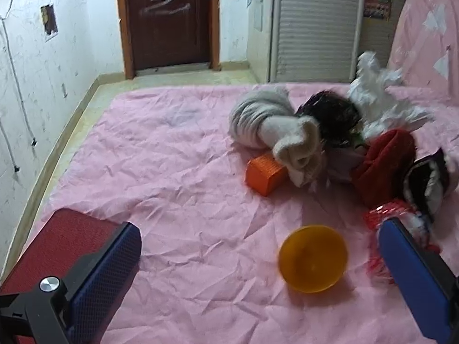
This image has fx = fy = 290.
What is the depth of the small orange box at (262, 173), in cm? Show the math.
Actual size ≈ 3.2 cm
Edges: (249, 161), (278, 186)
Apparent size = √((278 - 249)² + (186 - 161)²) = 38 px
Distance from the camera = focal length · actual size / apparent size = 290 · 3.2 / 38 = 24.4 cm
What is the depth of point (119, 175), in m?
0.246
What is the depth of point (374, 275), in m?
0.167
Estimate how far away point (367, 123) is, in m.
0.226
